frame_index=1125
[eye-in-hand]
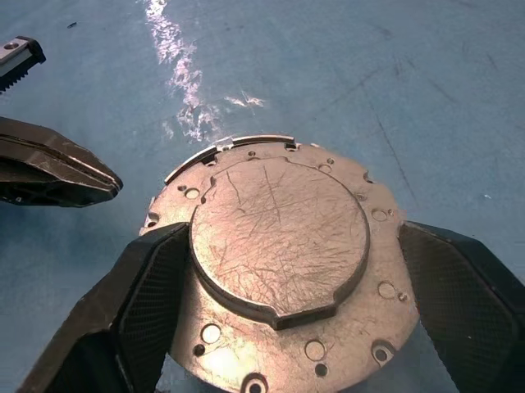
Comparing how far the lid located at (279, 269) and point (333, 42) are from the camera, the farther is point (333, 42).
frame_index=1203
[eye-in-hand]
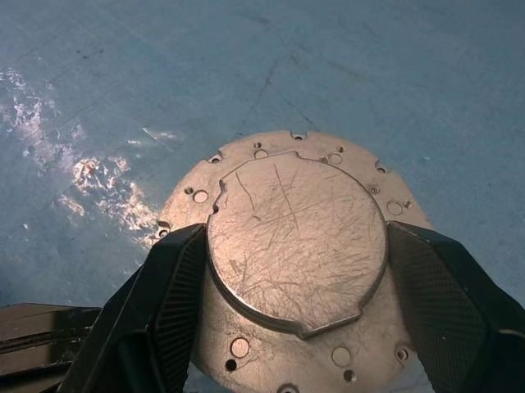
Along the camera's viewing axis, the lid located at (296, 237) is ten centimetres out.
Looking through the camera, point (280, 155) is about eleven centimetres away.
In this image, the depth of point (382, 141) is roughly nineteen centimetres.
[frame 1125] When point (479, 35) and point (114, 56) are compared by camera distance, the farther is point (114, 56).
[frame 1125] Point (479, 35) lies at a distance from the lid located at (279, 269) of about twenty-four centimetres.
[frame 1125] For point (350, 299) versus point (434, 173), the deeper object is point (434, 173).
